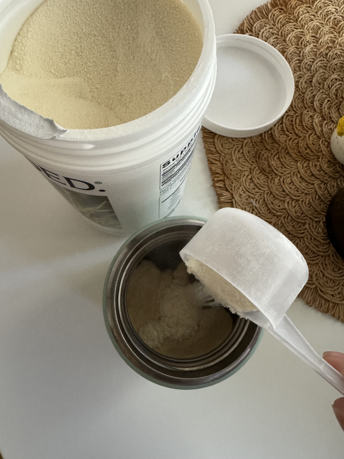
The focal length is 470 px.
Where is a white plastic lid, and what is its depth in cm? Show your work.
Pixel: (248, 87)
Endpoints: (238, 136), (257, 38)
Size in the image = sqrt((257 - 238)^2 + (136 - 38)^2) = 100 px
Physical size: about 9.9 cm
Distance = focal length * physical size / size in the image = 470 * 9.9 / 100 = 46.5 cm
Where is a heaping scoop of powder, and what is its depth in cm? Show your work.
Pixel: (219, 288)
Endpoints: (186, 260), (249, 311)
Size in the image = sqrt((249 - 186)^2 + (311 - 260)^2) = 81 px
Physical size: about 5.5 cm
Distance = focal length * physical size / size in the image = 470 * 5.5 / 81 = 31.9 cm
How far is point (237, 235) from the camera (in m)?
0.291
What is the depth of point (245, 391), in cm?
39.2
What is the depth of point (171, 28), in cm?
29.4
